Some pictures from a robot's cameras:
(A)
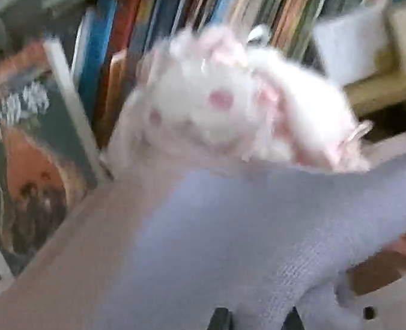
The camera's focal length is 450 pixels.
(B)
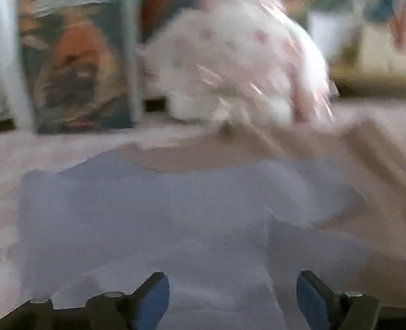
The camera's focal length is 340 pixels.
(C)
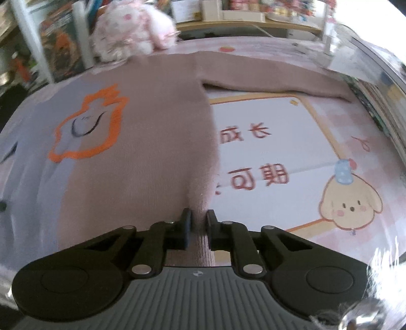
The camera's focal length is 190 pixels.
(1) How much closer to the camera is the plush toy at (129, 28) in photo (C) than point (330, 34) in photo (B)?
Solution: 14.6 centimeters
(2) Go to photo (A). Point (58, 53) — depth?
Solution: 44.7 centimeters
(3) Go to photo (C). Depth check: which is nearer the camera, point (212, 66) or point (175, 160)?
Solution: Point (175, 160)
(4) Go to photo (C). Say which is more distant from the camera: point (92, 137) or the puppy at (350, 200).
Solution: Point (92, 137)
